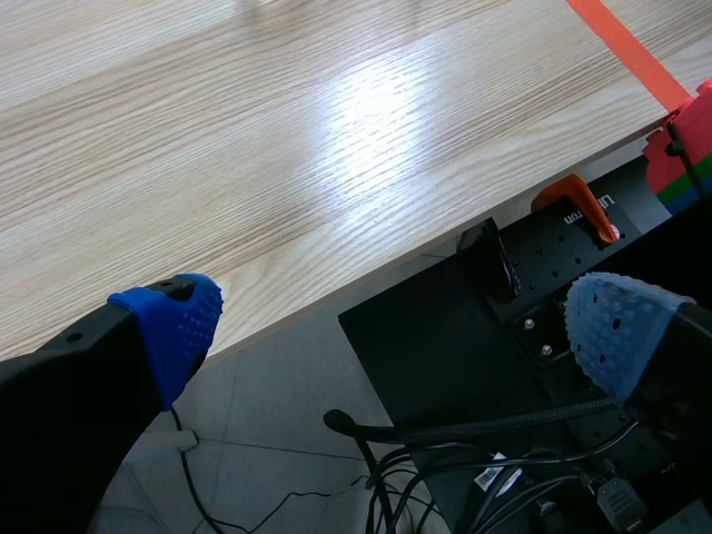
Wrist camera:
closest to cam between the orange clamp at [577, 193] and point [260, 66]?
That's point [260, 66].

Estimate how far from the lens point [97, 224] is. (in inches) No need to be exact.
The camera is 10in from point [97, 224].

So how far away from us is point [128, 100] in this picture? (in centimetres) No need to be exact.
That's 27cm.

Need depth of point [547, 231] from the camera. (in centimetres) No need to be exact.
Its depth is about 48cm.

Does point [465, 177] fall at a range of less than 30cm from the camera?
Yes.

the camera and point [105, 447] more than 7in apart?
No.

